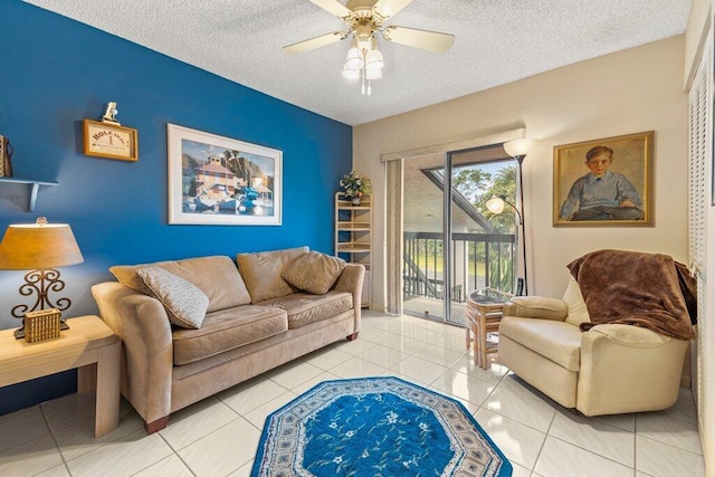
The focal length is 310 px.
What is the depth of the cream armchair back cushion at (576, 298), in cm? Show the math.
Edges: (571, 275), (586, 322)
Actual size ≈ 38.8 cm
Size in pixels = √((586 - 571)² + (322 - 275)²) = 49 px
Distance from the camera = focal length × actual size / size in pixels = 310 × 38.8 / 49 = 245.5 cm
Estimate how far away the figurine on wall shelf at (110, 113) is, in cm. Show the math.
Edges: (111, 101), (111, 124)
Actual size ≈ 16.8 cm
Size in pixels = 124 - 101 = 23 px
Distance from the camera = focal length × actual size / size in pixels = 310 × 16.8 / 23 = 226.4 cm
